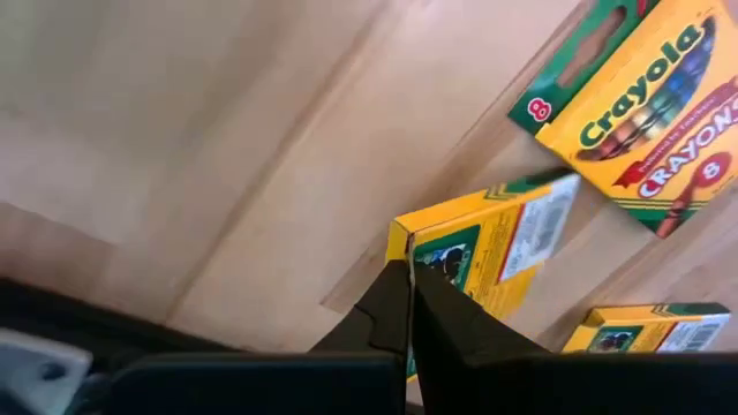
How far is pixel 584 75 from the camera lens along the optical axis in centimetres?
14.6

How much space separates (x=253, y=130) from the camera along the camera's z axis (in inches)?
5.18

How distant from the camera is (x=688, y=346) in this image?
0.771ft

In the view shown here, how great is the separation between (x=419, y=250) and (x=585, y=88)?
0.102 metres

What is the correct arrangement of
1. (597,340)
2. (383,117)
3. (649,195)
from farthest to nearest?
(597,340) → (649,195) → (383,117)

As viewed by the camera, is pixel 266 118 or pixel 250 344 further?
pixel 250 344

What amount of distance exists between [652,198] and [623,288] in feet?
0.213

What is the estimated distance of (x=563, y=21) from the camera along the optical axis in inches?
5.34

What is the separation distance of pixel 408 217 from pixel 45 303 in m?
0.146

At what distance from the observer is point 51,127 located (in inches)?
4.68

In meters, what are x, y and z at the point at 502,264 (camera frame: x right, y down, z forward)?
(0.050, 0.021, 0.144)

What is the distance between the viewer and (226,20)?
11.4 centimetres

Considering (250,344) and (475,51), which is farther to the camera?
(250,344)

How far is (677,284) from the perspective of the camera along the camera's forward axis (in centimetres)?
21.5

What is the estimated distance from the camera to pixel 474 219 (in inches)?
4.65

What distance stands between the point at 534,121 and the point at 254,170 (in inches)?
4.42

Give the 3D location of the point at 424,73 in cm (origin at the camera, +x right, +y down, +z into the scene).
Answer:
(1.9, -4.9, 13.3)

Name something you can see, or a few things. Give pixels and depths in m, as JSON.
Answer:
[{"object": "crayon box", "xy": [490, 247], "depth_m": 0.132}]
